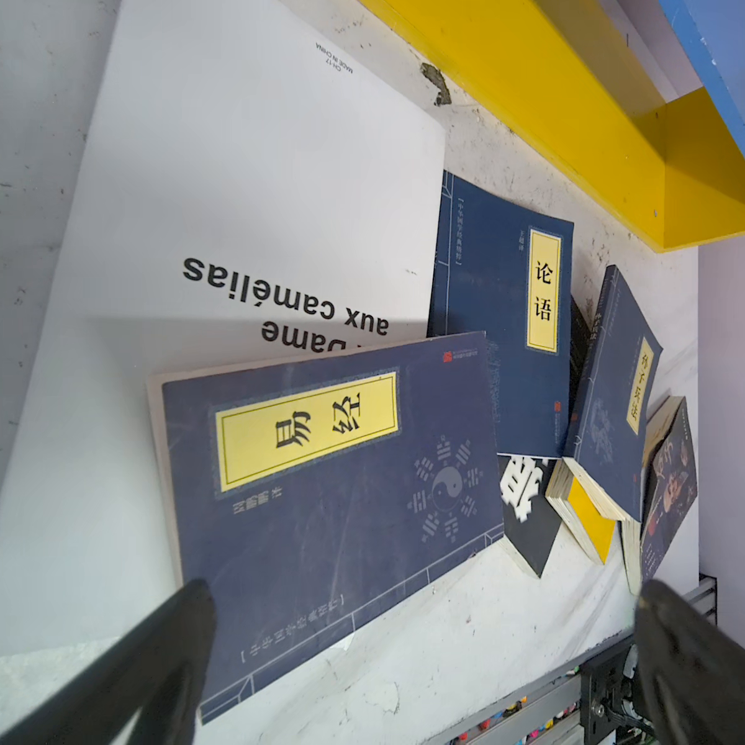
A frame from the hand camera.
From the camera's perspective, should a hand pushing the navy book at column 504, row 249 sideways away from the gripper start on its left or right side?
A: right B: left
B

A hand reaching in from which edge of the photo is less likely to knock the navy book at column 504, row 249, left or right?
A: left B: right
A

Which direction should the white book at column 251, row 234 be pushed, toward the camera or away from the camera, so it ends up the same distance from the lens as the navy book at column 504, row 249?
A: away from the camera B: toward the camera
A

